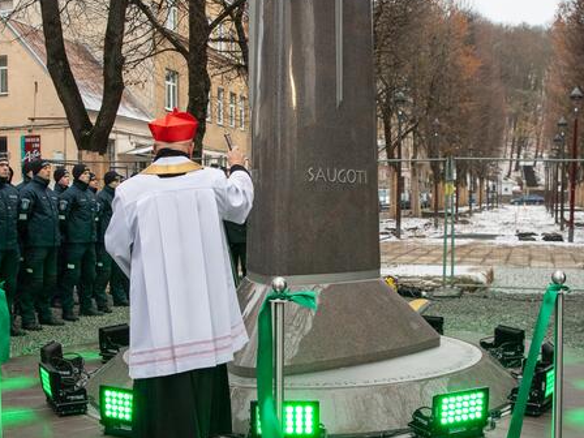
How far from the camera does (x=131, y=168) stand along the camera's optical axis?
18156 millimetres

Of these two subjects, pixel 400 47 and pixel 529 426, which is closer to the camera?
pixel 529 426

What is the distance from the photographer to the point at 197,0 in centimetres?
1591

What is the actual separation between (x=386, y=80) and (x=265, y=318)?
109 ft

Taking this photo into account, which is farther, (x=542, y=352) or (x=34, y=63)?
(x=34, y=63)

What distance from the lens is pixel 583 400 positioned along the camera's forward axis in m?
6.47

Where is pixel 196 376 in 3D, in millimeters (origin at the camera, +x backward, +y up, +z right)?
(-4779, -946, -575)

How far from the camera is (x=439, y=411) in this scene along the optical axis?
5.19 meters

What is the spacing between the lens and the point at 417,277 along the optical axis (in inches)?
577

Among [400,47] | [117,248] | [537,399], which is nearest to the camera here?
[117,248]

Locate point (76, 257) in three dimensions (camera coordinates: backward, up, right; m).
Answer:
(-11.67, -0.56, -3.14)

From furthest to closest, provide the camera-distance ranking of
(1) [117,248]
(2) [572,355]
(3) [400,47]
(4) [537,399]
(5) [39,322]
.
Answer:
(3) [400,47] → (5) [39,322] → (2) [572,355] → (4) [537,399] → (1) [117,248]

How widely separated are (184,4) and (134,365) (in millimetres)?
15318

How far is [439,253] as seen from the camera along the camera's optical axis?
75.5 ft

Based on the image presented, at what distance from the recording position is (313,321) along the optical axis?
6046 millimetres

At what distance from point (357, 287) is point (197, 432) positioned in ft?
6.93

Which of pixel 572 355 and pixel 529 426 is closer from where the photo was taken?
pixel 529 426

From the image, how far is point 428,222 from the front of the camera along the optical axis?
38.3 m

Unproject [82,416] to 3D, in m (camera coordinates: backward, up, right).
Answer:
(-6.08, -1.51, -1.60)

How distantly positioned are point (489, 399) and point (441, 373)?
396mm

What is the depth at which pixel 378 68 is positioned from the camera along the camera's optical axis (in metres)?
30.6

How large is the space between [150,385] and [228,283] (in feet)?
2.50

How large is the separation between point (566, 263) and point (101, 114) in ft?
38.4
